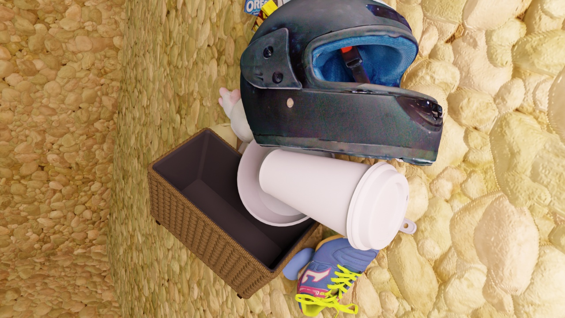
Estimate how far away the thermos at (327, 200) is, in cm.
63.8
